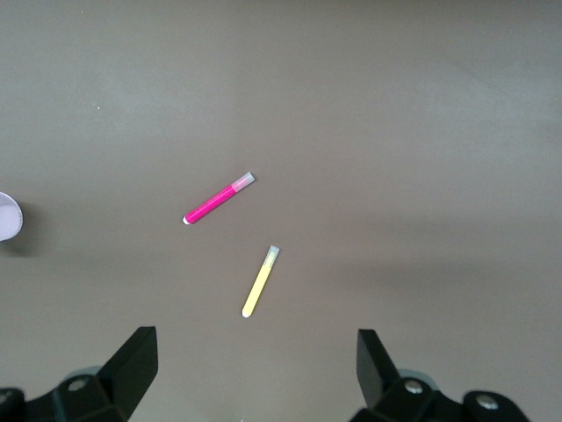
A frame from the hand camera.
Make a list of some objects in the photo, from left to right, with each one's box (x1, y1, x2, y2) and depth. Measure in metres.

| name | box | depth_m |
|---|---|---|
| white cup | [0, 193, 23, 242] | 0.538 |
| pink marker | [183, 172, 255, 225] | 0.541 |
| yellow marker | [242, 245, 279, 317] | 0.570 |

